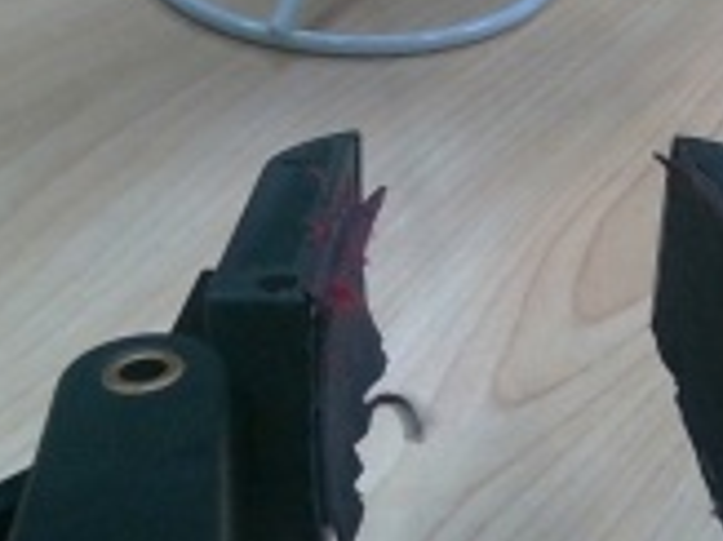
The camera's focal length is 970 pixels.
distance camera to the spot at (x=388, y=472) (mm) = 170
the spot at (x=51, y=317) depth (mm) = 194
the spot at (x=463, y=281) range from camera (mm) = 203
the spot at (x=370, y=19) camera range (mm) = 278
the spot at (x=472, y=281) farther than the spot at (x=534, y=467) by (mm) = 32
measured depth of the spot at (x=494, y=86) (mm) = 254
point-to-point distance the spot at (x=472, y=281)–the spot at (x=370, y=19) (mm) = 108
